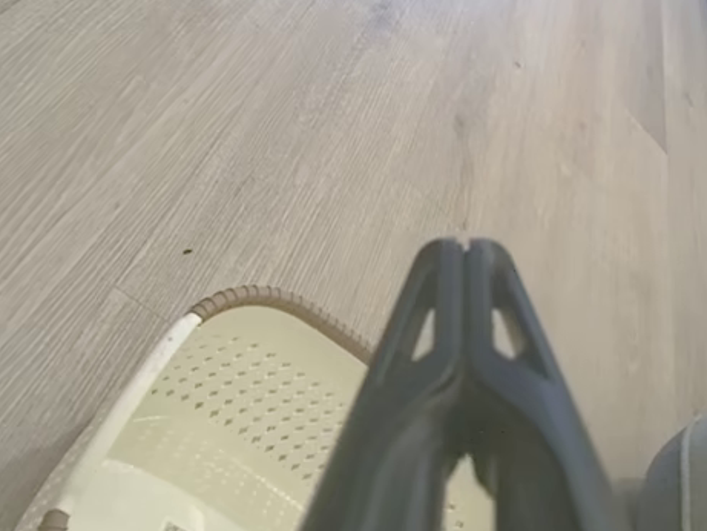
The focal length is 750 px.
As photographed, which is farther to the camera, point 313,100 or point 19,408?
point 313,100

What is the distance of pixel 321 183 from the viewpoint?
775 mm

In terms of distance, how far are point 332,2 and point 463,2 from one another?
31.1 centimetres

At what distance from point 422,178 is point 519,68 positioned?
0.40 metres

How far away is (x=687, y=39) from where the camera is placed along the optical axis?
188.8 cm

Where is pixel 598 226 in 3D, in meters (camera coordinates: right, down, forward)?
(0.377, -0.058, 1.125)

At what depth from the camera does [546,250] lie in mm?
1002

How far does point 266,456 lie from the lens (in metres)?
0.59

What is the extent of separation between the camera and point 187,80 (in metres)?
0.72

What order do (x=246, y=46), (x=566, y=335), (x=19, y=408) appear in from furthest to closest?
(x=566, y=335)
(x=246, y=46)
(x=19, y=408)

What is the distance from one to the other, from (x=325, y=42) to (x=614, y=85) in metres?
0.78

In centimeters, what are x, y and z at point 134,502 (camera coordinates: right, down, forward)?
(-14.0, 15.2, 53.9)

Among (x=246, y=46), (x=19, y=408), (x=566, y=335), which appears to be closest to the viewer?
(x=19, y=408)

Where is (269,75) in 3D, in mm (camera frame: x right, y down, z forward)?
(-88, -197, 786)

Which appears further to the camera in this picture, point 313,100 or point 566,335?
point 566,335

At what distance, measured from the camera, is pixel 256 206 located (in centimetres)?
71.2

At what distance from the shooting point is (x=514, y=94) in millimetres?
1122

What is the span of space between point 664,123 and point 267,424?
1.26m

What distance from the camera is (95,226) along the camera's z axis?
0.61 metres

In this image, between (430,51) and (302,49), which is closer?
(302,49)

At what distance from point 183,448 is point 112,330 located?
0.326 ft

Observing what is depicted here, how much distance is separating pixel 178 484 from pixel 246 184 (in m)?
0.27

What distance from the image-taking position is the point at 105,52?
2.199 ft
